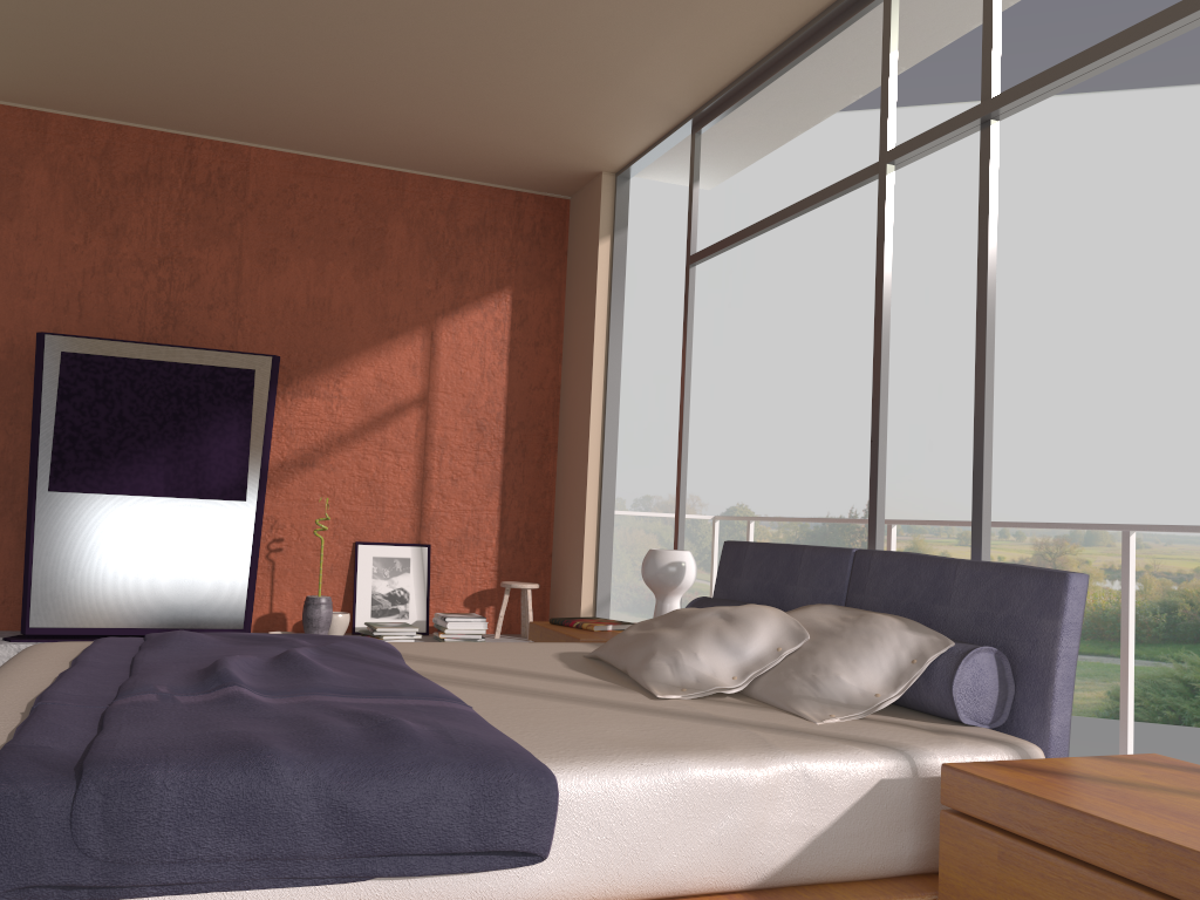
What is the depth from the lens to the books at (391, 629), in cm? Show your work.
Edges: (366, 629), (418, 629)
Real size parallel to the image plane ≈ 29.8 cm
Size in the image = 418 - 366 = 52 px
Focal length ≈ 1040 px
Depth = focal length * real size / size in the image = 1040 * 29.8 / 52 = 596.0 cm
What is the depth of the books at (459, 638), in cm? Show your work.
Edges: (432, 636), (485, 639)
Real size parallel to the image plane ≈ 31.4 cm
Size in the image = sqrt((485 - 432)^2 + (639 - 636)^2) = 53 px
Depth = focal length * real size / size in the image = 1040 * 31.4 / 53 = 616.2 cm
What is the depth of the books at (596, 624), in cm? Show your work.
Edges: (549, 620), (627, 627)
Real size parallel to the image plane ≈ 32.7 cm
Size in the image = sqrt((627 - 549)^2 + (627 - 620)^2) = 78 px
Depth = focal length * real size / size in the image = 1040 * 32.7 / 78 = 436.0 cm
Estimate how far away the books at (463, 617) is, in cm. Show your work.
Edges: (433, 616), (485, 617)
Real size parallel to the image plane ≈ 30.8 cm
Size in the image = sqrt((485 - 433)^2 + (617 - 616)^2) = 52 px
Depth = focal length * real size / size in the image = 1040 * 30.8 / 52 = 616.0 cm
